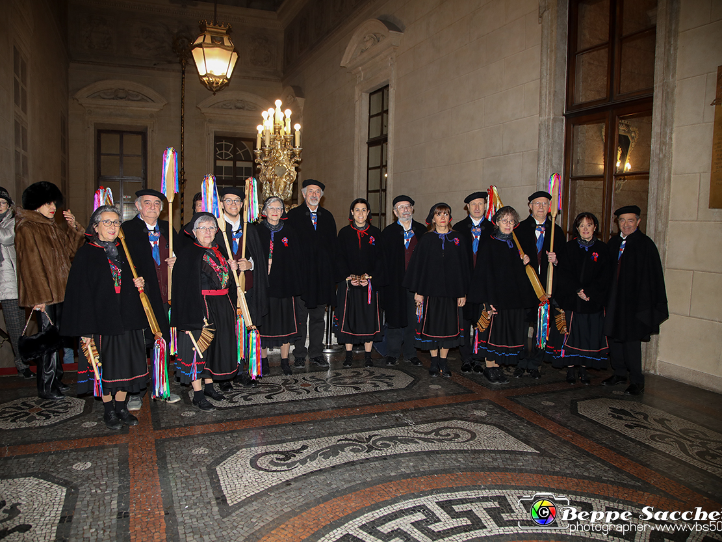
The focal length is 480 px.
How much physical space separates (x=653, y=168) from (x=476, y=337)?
92.5 inches

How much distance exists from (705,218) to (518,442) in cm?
278

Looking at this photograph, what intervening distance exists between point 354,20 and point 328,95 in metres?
1.76

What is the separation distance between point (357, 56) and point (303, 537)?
28.9 ft

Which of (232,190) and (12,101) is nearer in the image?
(232,190)

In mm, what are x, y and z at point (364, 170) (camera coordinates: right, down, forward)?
(60, -2002, 9535)

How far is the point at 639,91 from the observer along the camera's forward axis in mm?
4925

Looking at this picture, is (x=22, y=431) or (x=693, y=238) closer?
(x=22, y=431)

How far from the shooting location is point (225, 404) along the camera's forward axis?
3.88m

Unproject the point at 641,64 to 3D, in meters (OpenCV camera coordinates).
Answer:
(2.86, -2.10, 4.95)

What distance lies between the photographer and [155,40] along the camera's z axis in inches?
502

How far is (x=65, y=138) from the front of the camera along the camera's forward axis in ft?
37.4

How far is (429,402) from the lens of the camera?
13.2 ft

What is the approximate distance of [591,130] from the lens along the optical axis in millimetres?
5377

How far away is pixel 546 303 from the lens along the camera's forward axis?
4642 millimetres

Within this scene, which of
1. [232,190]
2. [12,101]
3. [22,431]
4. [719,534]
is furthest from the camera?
[12,101]

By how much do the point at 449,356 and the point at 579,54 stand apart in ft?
12.2

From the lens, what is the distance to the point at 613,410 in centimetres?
387

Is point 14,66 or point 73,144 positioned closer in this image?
point 14,66

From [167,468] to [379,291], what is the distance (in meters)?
2.92

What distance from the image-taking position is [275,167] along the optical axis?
271 inches

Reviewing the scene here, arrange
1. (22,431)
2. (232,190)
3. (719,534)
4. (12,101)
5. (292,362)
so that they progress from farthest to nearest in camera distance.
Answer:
(12,101)
(292,362)
(232,190)
(22,431)
(719,534)

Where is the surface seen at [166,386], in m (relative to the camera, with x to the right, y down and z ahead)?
(-1.54, 0.91, 3.76)
